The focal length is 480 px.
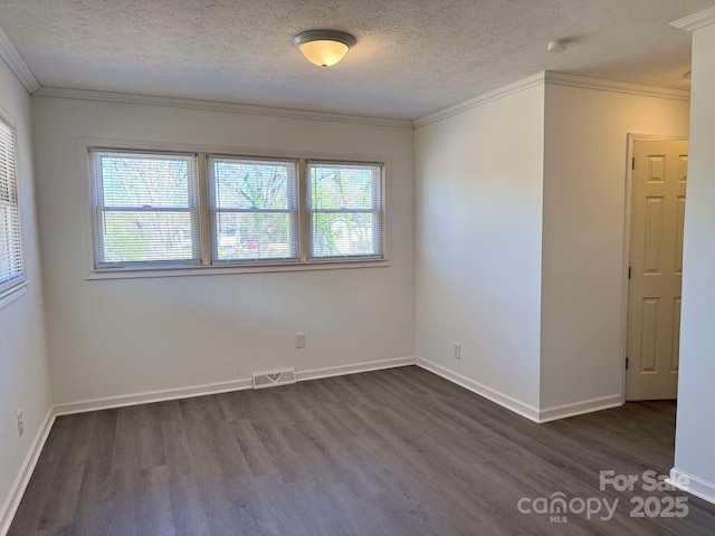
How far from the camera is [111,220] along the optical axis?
12.1 feet

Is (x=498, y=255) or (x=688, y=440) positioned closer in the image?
(x=688, y=440)

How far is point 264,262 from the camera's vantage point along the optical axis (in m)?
4.21

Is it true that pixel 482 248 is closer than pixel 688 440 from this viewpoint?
No

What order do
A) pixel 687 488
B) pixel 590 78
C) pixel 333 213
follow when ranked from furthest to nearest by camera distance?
pixel 333 213, pixel 590 78, pixel 687 488

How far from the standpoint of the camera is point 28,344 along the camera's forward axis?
116 inches

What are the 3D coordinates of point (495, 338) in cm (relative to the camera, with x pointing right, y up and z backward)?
(110, -56, -379)

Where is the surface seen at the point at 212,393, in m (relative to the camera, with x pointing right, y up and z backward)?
(-1.23, -1.07, -4.05)

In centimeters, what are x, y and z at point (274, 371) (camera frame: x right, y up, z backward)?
(-75, -93, -428)

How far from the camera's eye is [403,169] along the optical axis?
4703 millimetres

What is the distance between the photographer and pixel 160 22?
2.37 meters

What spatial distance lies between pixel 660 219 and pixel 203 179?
3607mm

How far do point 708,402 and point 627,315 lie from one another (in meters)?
1.30

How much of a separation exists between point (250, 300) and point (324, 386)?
3.27 feet

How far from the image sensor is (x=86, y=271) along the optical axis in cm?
364

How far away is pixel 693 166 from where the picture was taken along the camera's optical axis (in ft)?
7.90

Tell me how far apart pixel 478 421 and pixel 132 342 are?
8.99 ft

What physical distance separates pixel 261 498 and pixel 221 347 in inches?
72.2

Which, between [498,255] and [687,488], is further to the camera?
[498,255]

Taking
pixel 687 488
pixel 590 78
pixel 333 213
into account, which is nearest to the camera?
pixel 687 488

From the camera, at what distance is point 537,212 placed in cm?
332

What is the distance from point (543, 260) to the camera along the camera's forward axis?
3311mm

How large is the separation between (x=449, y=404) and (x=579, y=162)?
204 centimetres
